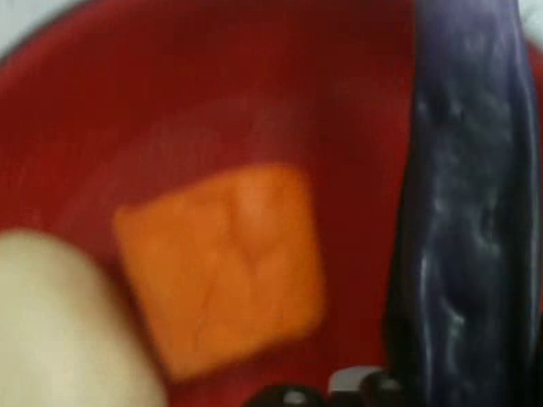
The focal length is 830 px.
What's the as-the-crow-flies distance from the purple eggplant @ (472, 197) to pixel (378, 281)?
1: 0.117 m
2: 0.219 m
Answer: 1
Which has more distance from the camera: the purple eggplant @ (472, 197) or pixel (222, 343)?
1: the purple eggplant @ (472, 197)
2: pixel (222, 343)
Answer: 2
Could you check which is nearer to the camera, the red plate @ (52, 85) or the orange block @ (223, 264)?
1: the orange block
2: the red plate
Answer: 1
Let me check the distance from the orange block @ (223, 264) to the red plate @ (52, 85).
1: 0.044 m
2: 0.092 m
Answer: 2
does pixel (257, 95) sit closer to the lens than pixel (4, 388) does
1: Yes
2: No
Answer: 2
